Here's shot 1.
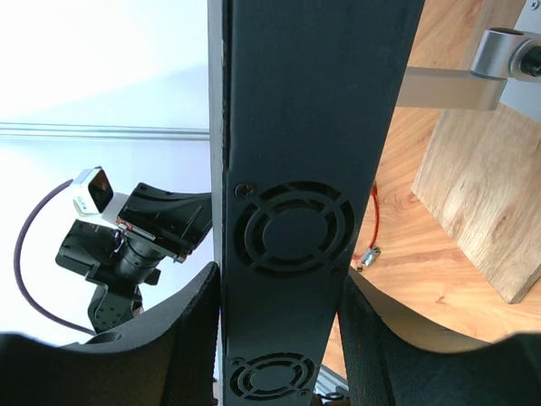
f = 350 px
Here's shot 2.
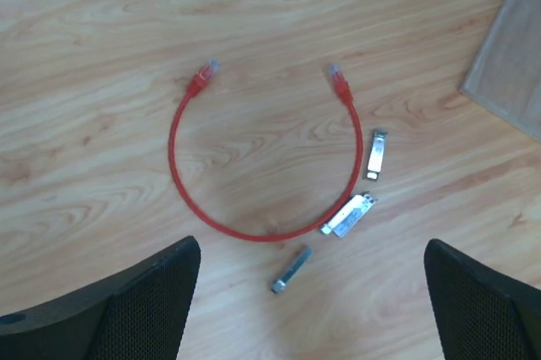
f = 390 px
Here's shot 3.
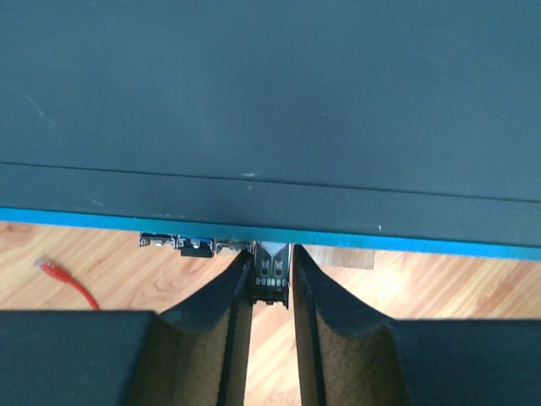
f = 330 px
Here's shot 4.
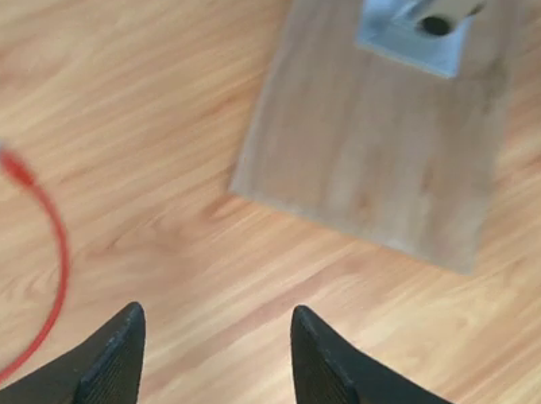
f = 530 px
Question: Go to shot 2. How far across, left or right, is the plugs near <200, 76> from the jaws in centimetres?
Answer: 11.6 to the left

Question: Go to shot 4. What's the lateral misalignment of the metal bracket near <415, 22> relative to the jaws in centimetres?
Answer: 16.5 to the right

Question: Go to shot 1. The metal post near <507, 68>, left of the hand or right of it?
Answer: right

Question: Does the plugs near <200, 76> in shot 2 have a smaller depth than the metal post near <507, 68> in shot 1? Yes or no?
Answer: no

